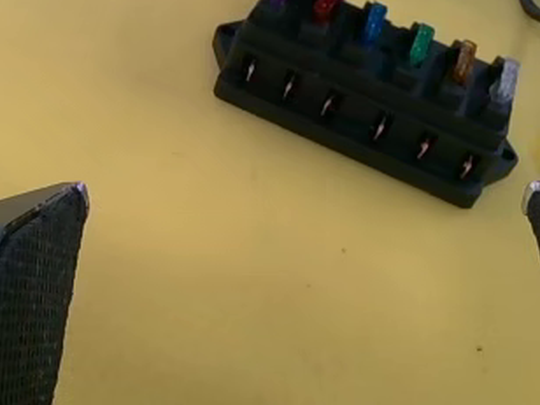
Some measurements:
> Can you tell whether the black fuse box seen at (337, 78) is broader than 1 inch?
yep
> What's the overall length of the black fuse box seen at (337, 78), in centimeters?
10.5 centimeters
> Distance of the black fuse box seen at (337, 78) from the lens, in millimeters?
225 millimeters
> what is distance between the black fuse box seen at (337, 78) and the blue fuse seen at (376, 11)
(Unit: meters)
0.027 meters
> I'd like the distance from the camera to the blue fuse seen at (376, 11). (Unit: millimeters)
229 millimeters
